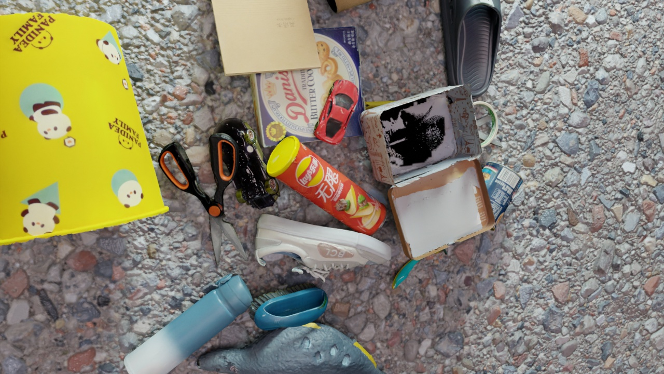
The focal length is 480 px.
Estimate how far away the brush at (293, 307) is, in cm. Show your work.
Opposite edges: (251, 317), (327, 298)
Actual span across the view ≈ 13.1 cm
Span in pixels = √((327 - 251)² + (317 - 298)²) = 78 px
Depth = focal length · actual span / span in pixels = 480 · 13.1 / 78 = 80.6 cm
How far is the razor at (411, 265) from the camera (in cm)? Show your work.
Opposite edges: (391, 284), (446, 249)
Actual span across the view ≈ 12.2 cm
Span in pixels = √((446 - 391)² + (284 - 249)²) = 65 px
Depth = focal length · actual span / span in pixels = 480 · 12.2 / 65 = 90.1 cm
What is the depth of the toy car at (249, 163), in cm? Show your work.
Opposite edges: (231, 118), (263, 208)
Actual span across the view ≈ 15.5 cm
Span in pixels = √((263 - 231)² + (208 - 118)²) = 96 px
Depth = focal length · actual span / span in pixels = 480 · 15.5 / 96 = 77.5 cm
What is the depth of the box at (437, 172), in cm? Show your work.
Opposite edges: (419, 93), (463, 241)
Actual span across the view ≈ 26.1 cm
Span in pixels = √((463 - 419)² + (241 - 93)²) = 154 px
Depth = focal length · actual span / span in pixels = 480 · 26.1 / 154 = 81.4 cm
